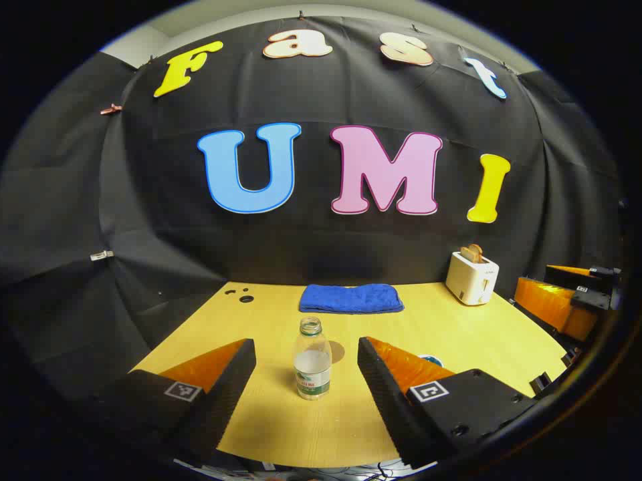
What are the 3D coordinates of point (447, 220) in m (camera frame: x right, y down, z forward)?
(0.457, -0.082, 0.673)

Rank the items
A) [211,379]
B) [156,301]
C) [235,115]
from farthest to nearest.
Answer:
[156,301]
[235,115]
[211,379]

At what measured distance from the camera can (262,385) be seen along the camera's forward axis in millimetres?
338

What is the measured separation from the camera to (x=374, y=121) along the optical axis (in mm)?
530

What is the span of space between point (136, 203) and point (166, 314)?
0.506 m

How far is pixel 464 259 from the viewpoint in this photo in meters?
0.674

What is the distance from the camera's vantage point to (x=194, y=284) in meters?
0.723

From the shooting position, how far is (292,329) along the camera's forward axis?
54.6 centimetres

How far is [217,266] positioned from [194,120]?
23.73 inches

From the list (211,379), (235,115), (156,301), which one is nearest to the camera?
(211,379)

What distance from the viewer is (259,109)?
20.07 inches

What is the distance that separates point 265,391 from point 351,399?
0.175 metres

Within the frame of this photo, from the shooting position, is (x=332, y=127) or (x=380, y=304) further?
(x=380, y=304)

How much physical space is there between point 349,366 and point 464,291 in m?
0.527

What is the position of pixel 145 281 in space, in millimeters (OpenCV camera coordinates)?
(-665, 175, 599)

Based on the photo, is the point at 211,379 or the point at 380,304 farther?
the point at 380,304

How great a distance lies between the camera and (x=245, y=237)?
681mm

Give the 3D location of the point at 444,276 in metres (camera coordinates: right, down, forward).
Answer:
(0.517, 0.168, 0.777)

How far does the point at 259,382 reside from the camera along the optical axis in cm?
34.5

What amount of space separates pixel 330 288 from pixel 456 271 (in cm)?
50.0

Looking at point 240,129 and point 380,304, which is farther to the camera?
point 380,304

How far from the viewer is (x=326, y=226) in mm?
671

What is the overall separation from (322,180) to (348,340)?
1.677 ft
